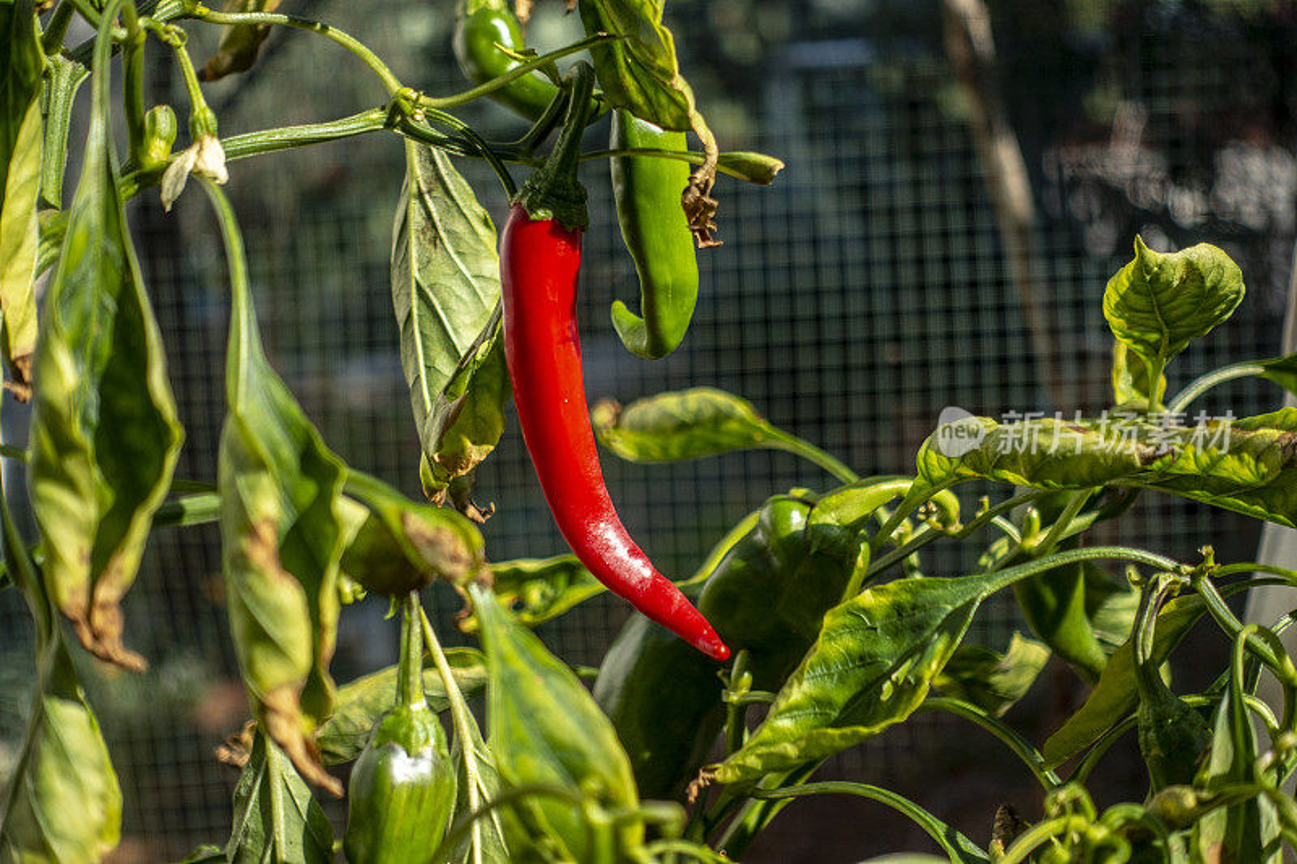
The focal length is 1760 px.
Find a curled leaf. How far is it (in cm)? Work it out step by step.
Location: (99, 404)
Opposite edges: (99, 39), (99, 652)
Span in pixels = 652 - 39 = 613 px
Real span ≈ 10.8 cm
Distance from the camera = focal length * real span / span in pixels = 1760 * 10.8 / 613 = 31.0 cm
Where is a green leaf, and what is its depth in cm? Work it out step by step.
Location: (276, 530)
Opposite edges: (213, 185), (310, 778)
Span in pixels = sqrt((310 - 213)^2 + (778 - 185)^2) = 601 px
Real span ≈ 10.4 cm
Distance from the camera = focal length * real span / span in pixels = 1760 * 10.4 / 601 = 30.5 cm
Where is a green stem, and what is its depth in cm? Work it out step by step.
Location: (877, 796)
Opposite edges: (753, 790), (971, 843)
Span in pixels = sqrt((971 - 753)^2 + (843 - 790)^2) = 224 px
Real span ≈ 5.1 cm
Distance from the camera = focal length * real span / span in pixels = 1760 * 5.1 / 224 = 40.1 cm
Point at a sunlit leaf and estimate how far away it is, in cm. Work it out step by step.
Location: (448, 315)
Opposite edges: (432, 149), (461, 474)
Span in pixels = sqrt((461 - 432)^2 + (474 - 149)^2) = 326 px
Real span ≈ 8.1 cm
Distance from the camera = focal length * real span / span in pixels = 1760 * 8.1 / 326 = 43.7 cm
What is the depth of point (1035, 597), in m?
0.444
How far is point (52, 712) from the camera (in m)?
0.326
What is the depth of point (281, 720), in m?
0.300
